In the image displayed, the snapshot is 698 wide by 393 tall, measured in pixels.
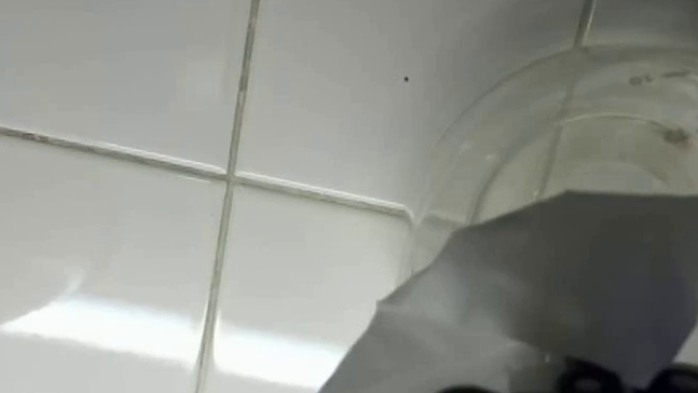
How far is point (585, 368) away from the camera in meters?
0.131

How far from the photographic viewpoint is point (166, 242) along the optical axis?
0.306m

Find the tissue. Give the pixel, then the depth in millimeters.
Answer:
(575,275), 147 millimeters

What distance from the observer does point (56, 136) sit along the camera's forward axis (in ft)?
0.985

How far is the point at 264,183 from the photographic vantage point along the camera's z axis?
0.975 ft

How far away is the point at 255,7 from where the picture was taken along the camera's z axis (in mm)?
283

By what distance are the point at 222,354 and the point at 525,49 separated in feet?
0.536

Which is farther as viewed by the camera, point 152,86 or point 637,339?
point 152,86

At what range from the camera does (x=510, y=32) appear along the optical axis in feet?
0.909

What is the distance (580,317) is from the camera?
145 mm

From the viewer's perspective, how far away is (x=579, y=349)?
13.8cm

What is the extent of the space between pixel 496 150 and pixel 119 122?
0.443ft

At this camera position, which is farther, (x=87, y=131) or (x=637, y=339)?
(x=87, y=131)

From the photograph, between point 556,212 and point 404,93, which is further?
point 404,93

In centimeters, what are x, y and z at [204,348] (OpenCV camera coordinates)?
(-5.5, 5.9, 31.4)

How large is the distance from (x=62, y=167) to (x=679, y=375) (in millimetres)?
241

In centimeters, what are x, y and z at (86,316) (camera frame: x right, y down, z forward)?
(-9.9, 4.7, 31.5)

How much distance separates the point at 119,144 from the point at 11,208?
1.88 inches

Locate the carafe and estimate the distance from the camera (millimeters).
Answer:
[618, 132], 280 millimeters
